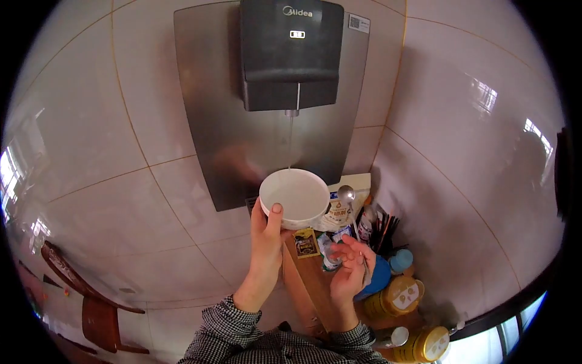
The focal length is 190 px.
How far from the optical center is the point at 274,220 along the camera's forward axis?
298mm

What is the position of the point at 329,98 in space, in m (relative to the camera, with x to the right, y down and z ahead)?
(0.068, -0.118, 0.266)

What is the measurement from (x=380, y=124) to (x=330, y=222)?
0.420m

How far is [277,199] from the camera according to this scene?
0.380 meters

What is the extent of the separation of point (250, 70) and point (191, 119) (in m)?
0.125

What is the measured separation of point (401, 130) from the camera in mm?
516

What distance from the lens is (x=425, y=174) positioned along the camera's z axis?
1.581ft

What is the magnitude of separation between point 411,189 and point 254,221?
1.738ft

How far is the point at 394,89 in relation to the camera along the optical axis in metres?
0.485

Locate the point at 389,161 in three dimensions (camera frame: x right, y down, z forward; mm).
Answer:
(385, -53, 614)

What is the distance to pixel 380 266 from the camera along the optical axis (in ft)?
1.568

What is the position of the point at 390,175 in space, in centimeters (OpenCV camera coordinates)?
(39.7, 0.2, 62.4)

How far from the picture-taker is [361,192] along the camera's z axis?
632 mm

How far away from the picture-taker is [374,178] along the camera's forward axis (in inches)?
28.04

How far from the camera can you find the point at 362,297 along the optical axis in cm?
45.3
